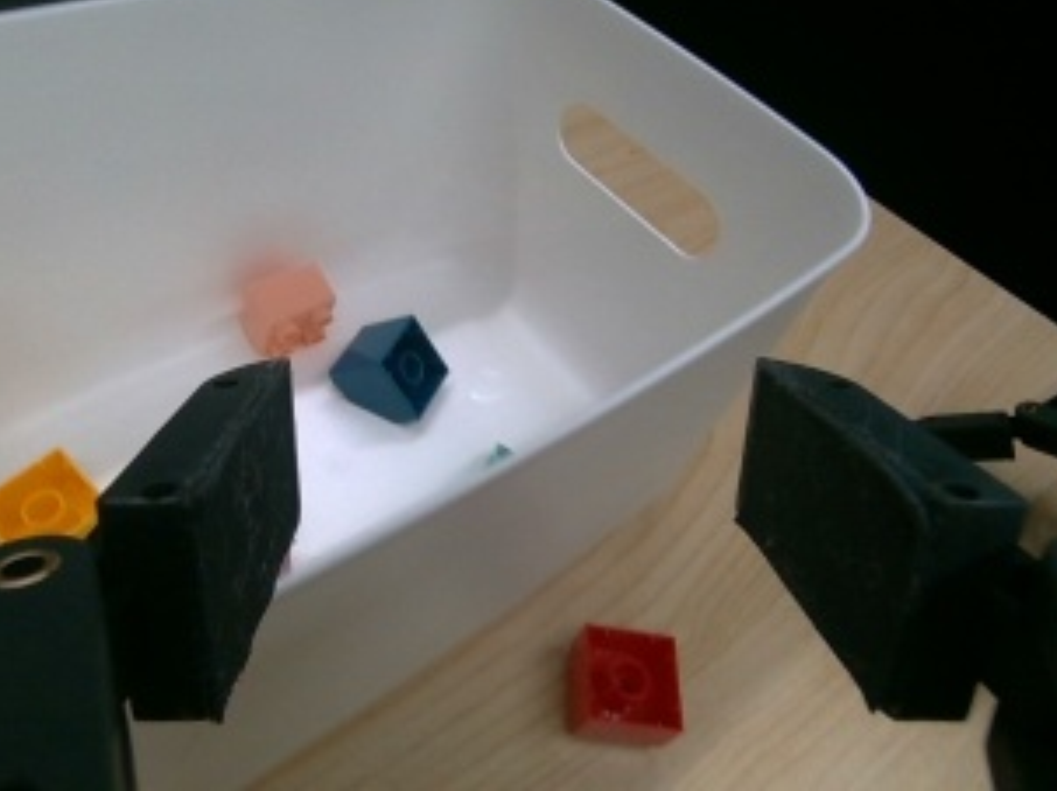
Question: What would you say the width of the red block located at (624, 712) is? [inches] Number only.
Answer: 1.4

